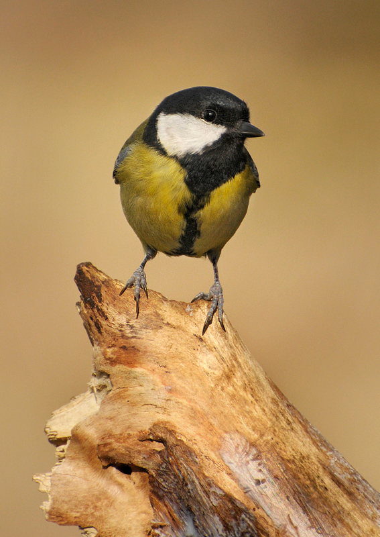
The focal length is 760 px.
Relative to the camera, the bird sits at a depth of 246 millimeters.
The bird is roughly 47 millimeters across.
